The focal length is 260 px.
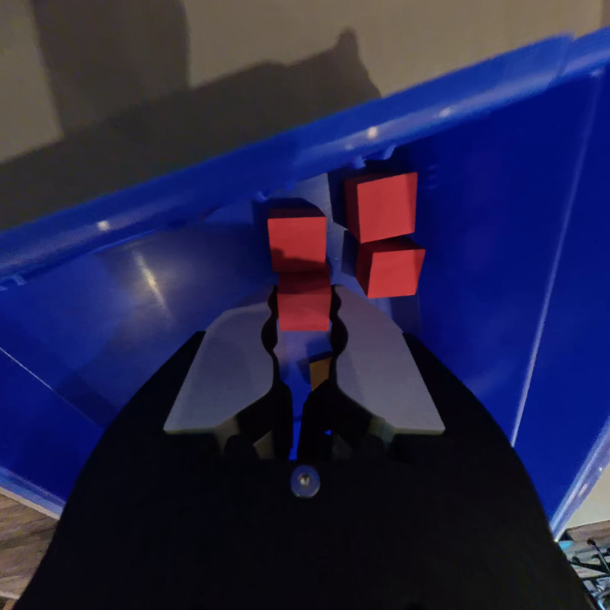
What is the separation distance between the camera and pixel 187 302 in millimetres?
155

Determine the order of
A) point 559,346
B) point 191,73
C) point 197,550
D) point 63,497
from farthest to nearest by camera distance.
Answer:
1. point 63,497
2. point 191,73
3. point 559,346
4. point 197,550

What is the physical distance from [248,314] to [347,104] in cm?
10.0

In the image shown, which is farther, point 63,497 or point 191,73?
point 63,497

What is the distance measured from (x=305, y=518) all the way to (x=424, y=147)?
128 mm

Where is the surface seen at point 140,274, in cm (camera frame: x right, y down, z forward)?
(-9.2, -1.7, 14.4)

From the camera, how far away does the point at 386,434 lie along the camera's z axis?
0.064m

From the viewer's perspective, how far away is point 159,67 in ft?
0.330

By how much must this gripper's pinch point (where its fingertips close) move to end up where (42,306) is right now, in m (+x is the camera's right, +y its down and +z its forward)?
(-0.153, 0.009, 0.004)

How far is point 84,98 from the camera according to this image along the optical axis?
104 millimetres

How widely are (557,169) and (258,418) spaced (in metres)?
0.097

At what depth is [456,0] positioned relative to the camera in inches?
3.82

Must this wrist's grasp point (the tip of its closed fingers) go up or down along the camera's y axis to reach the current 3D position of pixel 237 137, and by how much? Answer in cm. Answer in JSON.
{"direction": "up", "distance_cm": 6.7}

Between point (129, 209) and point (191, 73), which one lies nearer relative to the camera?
point (129, 209)

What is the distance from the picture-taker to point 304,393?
0.673 ft

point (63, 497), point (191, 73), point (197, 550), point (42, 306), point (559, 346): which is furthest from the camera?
point (63, 497)

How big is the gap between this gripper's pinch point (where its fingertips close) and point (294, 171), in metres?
0.099

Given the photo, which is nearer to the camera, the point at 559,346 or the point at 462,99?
the point at 462,99

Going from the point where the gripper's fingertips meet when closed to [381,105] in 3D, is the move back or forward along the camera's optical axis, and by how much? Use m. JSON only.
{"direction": "back", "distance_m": 0.102}

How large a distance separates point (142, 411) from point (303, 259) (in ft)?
0.276

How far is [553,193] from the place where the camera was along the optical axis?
0.063 m

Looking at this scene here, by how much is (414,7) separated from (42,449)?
307 mm

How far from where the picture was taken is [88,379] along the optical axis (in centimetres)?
18.0

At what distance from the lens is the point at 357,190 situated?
0.343ft

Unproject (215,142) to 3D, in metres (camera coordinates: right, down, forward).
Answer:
(-0.040, -0.073, 0.115)

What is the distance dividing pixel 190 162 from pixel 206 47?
0.041 meters

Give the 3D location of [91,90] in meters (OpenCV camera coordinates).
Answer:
(-0.086, -0.086, 0.103)
